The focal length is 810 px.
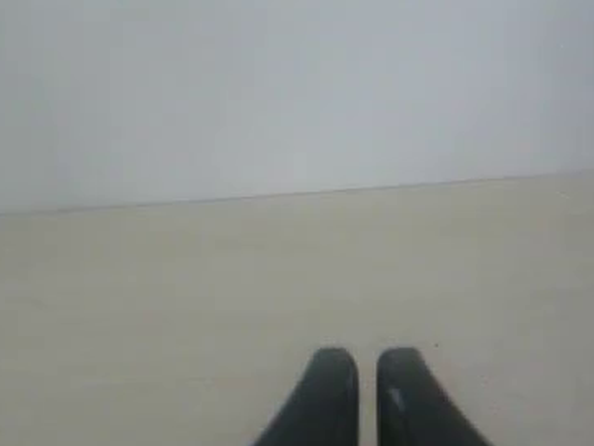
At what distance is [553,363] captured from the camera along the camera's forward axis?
442 millimetres

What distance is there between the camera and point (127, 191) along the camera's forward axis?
67.1cm

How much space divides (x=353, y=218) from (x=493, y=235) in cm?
10.8

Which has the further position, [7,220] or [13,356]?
[7,220]

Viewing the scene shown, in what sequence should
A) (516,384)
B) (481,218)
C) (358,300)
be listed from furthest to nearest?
1. (481,218)
2. (358,300)
3. (516,384)

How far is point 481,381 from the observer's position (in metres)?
0.433

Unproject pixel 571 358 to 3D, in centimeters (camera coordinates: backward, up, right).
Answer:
(-44.5, -7.6, 15.5)

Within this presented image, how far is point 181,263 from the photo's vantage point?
1.896ft

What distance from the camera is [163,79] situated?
62.4 cm

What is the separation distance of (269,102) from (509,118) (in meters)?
0.191

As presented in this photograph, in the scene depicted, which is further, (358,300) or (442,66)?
(442,66)

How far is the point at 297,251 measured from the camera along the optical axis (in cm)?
58.0

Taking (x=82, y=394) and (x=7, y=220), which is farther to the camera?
(x=7, y=220)

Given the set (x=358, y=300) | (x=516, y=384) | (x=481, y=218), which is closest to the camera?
(x=516, y=384)

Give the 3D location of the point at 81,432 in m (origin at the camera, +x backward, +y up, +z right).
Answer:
(-0.426, -0.107, -0.109)

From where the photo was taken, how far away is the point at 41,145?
65.2 cm

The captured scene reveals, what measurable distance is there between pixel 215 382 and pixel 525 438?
170 mm

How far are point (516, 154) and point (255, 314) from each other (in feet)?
0.898

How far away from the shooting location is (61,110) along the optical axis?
637mm

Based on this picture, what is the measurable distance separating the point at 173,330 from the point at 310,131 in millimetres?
216

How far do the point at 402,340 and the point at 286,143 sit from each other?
0.232 metres

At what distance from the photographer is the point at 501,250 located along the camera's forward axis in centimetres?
56.1

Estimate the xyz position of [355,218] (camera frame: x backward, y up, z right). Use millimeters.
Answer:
(-622, 3, 45)
